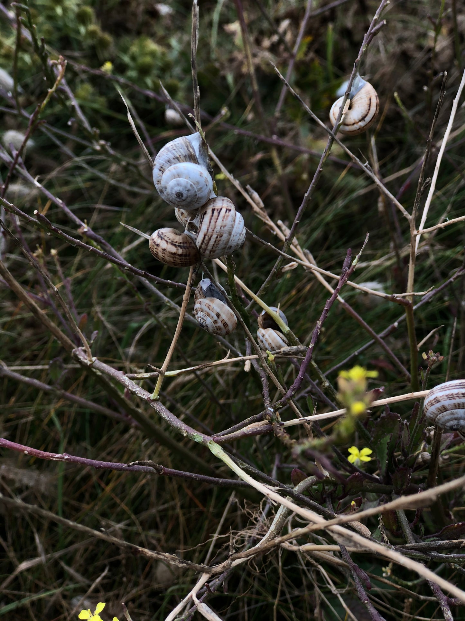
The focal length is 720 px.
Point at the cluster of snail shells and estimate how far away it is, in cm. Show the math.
Location: (193, 207)
Endpoints: (178, 138), (204, 257)
Size in the image = √((204 − 178)² + (257 − 138)²) = 122 px
Physical size ≈ 3.0 cm
Depth = focal length × physical size ÷ size in the image = 720 × 3.0 ÷ 122 = 17.7 cm
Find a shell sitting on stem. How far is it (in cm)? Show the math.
Location: (357, 108)
Endpoints: (344, 133), (369, 83)
Size in the image = √((369 − 344)² + (133 − 83)²) = 56 px
Physical size ≈ 1.7 cm
Depth = focal length × physical size ÷ size in the image = 720 × 1.7 ÷ 56 = 21.9 cm
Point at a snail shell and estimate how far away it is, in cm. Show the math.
Location: (183, 173)
Endpoints: (178, 138), (188, 209)
Size in the image = √((188 − 178)² + (209 − 138)²) = 72 px
Physical size ≈ 1.8 cm
Depth = focal length × physical size ÷ size in the image = 720 × 1.8 ÷ 72 = 18.0 cm
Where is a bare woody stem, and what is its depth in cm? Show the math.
Location: (176, 332)
Endpoints: (155, 398), (194, 266)
Size in the image = √((194 − 155)² + (398 − 266)²) = 138 px
Physical size ≈ 3.6 cm
Depth = focal length × physical size ÷ size in the image = 720 × 3.6 ÷ 138 = 18.8 cm
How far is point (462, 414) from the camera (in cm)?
18.2
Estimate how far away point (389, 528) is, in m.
0.21
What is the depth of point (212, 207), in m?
0.18
